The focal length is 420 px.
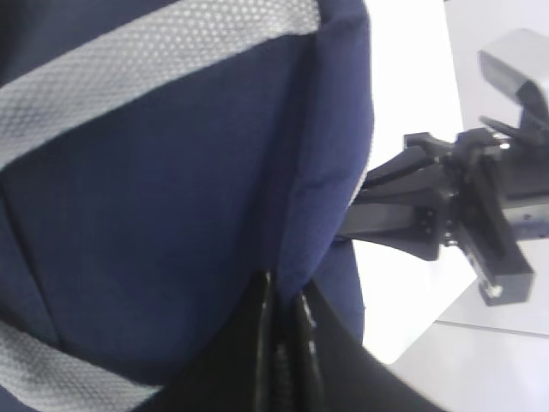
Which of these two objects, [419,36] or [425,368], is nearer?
[419,36]

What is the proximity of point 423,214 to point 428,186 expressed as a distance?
0.016 m

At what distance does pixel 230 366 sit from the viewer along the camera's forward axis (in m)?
0.073

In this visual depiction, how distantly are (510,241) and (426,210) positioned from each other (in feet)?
0.141

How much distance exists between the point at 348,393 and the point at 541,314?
3.132 ft

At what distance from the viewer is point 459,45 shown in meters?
0.813

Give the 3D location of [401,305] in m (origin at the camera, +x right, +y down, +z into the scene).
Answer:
(0.178, 0.160, 0.597)

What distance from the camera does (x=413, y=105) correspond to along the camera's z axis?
26.41 inches

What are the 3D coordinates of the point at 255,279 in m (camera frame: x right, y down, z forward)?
(-0.005, 0.023, 0.110)

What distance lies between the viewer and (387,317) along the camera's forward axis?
566 mm

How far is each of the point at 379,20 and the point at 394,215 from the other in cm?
44.7

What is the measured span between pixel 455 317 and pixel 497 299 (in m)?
0.817

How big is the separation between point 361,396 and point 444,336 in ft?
3.355

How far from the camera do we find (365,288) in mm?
528

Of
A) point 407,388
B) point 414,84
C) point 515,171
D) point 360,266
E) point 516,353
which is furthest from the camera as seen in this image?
point 516,353

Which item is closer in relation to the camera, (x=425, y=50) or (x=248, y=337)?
(x=248, y=337)

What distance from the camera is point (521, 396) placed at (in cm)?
88.4

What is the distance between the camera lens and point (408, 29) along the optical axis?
0.670 meters

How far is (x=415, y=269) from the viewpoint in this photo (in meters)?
0.638

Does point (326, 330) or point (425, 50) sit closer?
point (326, 330)

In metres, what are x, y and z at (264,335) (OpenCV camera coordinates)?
(-0.002, 0.029, 0.085)

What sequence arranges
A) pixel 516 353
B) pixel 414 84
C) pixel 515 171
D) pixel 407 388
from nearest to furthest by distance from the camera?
pixel 407 388, pixel 515 171, pixel 414 84, pixel 516 353

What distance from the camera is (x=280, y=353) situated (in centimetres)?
9.9
